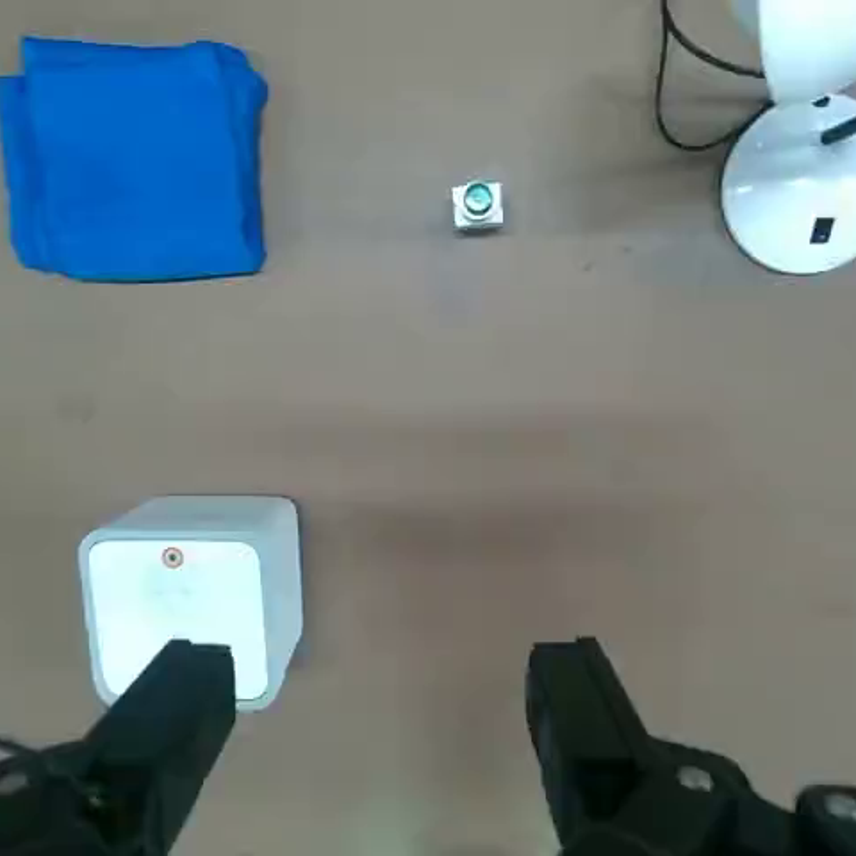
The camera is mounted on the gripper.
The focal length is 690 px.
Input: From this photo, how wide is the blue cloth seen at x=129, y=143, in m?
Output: 0.207
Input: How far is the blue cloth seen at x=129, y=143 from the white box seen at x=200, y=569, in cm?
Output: 34.0
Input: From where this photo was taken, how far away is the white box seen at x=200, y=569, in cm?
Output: 51.5
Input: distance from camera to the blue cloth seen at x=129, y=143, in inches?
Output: 21.4
